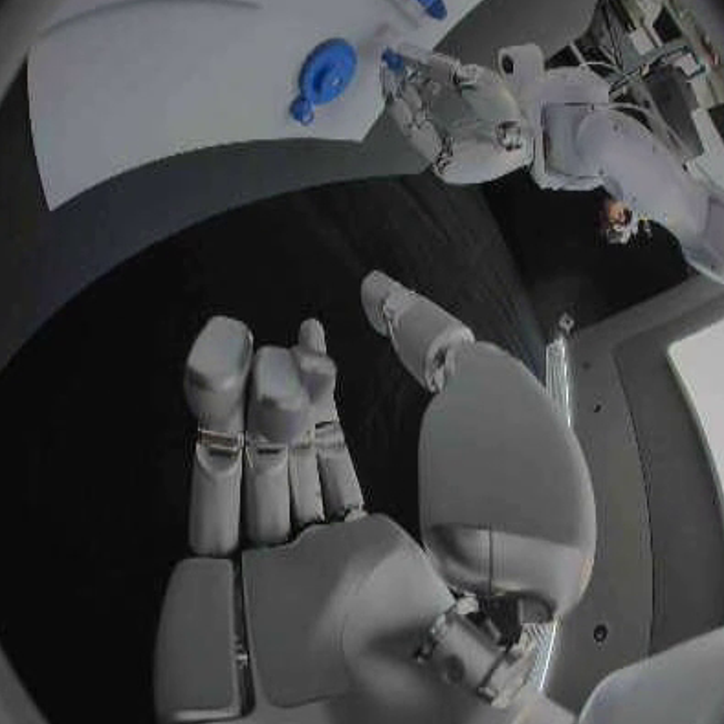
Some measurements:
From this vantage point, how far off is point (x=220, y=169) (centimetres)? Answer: about 20.1 cm
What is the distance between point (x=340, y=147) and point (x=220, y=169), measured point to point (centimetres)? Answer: about 19.2 cm
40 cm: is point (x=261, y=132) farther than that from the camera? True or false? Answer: false
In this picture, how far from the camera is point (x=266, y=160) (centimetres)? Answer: about 24.2 cm
